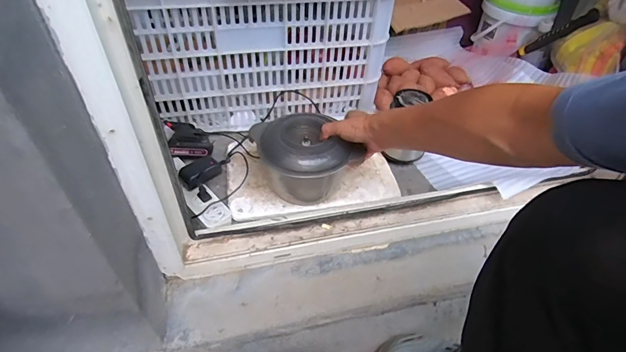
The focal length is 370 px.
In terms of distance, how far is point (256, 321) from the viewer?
57.9 cm

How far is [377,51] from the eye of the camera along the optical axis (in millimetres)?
793

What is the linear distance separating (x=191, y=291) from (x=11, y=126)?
406mm

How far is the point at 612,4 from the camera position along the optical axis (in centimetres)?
80.5

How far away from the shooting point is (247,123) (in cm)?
84.6

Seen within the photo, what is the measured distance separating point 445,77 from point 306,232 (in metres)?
0.609

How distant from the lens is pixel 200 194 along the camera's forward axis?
674 mm

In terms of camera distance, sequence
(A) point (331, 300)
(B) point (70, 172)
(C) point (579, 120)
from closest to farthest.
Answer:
1. (C) point (579, 120)
2. (B) point (70, 172)
3. (A) point (331, 300)

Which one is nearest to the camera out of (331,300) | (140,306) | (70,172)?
(70,172)

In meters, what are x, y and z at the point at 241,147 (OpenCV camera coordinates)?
(-0.146, -0.058, 0.760)

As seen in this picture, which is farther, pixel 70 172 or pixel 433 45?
pixel 433 45

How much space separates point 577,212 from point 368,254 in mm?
406

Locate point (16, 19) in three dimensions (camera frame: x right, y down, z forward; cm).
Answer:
(-21.9, -11.5, 27.7)

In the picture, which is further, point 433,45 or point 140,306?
point 433,45

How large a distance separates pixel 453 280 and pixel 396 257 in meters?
0.103

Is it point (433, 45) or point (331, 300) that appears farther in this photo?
point (433, 45)

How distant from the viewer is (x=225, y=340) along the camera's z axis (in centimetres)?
56.6

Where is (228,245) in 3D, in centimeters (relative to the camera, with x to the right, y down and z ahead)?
(-14.1, 11.7, 62.8)

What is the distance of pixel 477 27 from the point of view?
108.2 cm

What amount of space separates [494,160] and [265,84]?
0.515 m

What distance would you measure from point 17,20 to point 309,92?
59.2 cm

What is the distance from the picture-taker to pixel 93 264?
0.379m

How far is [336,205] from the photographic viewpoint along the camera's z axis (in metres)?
0.690
